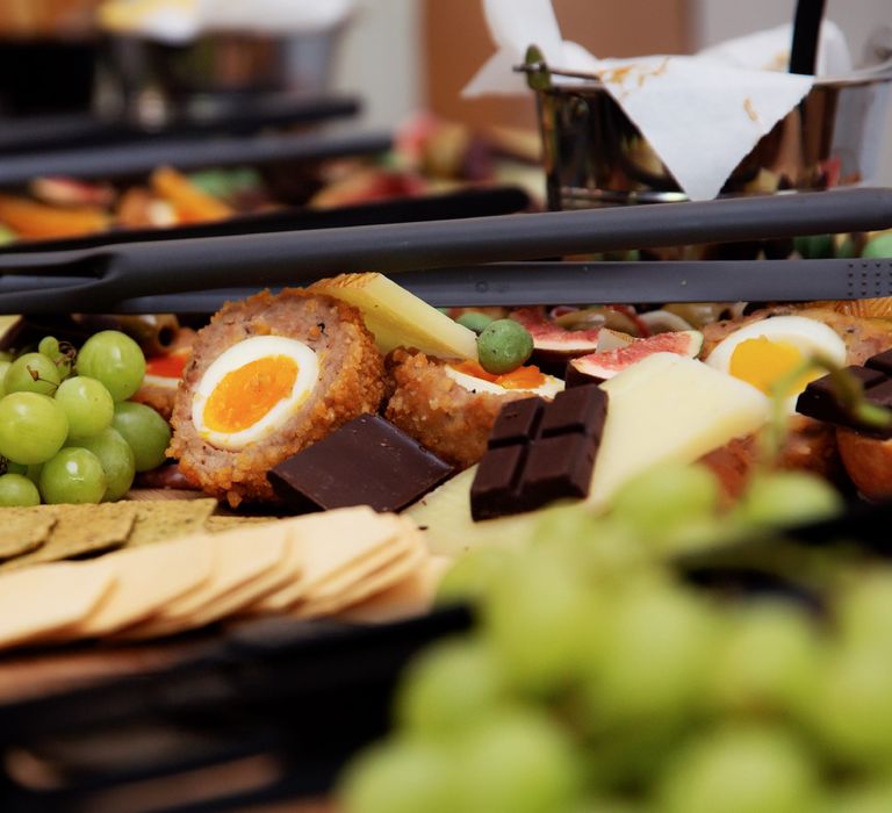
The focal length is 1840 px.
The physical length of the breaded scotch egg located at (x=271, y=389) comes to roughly 68 millimetres.
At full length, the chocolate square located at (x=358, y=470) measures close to 50 millimetres.
